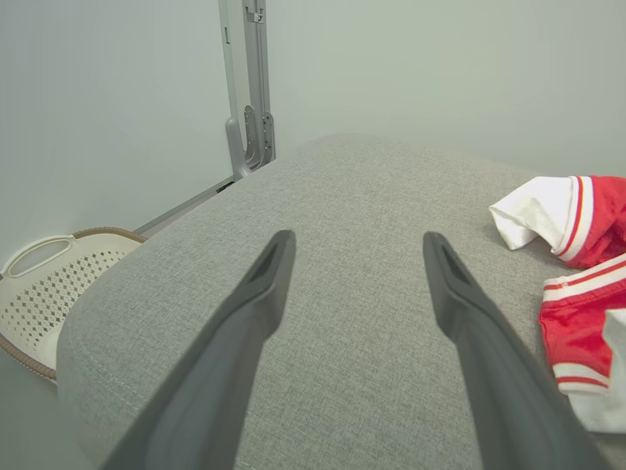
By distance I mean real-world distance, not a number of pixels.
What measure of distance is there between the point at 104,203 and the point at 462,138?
78.9 centimetres

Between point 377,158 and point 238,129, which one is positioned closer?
point 377,158

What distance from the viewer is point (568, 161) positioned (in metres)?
0.643

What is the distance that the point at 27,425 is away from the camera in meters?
0.492

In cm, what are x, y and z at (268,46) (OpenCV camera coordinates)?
(-11.7, -50.4, 84.8)

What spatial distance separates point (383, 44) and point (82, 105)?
24.18 inches

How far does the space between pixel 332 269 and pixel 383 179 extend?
16.8cm

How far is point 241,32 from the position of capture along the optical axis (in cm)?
80.9

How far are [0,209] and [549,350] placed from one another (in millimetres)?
721

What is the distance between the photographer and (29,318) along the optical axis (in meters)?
0.575

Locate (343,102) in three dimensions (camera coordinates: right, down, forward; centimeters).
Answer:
(8.2, -35.1, 82.8)

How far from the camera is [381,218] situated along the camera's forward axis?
0.318 m

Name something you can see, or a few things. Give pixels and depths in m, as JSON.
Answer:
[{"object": "garment", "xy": [623, 294], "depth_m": 0.203}]

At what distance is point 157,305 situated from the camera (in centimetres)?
25.5

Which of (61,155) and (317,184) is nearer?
(317,184)

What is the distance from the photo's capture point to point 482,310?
0.072 m

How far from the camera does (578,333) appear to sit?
19.4 cm

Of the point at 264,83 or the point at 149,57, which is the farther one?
the point at 264,83
